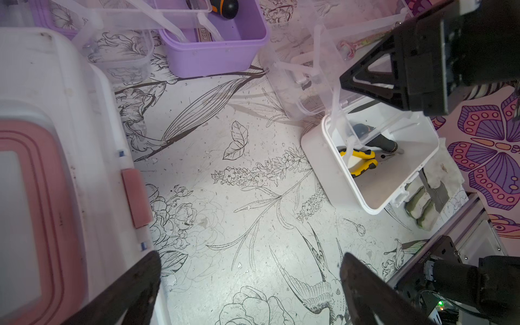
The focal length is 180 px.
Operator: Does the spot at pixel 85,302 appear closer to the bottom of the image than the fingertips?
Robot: Yes.
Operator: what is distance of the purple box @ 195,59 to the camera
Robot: Looks like 25.4 centimetres.
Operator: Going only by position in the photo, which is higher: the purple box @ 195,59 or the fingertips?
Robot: The purple box @ 195,59 is higher in the photo.
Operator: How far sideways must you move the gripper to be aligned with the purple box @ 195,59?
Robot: Approximately 7.8 centimetres left.
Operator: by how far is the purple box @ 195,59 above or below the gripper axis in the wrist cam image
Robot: Jog 9.0 centimetres up.
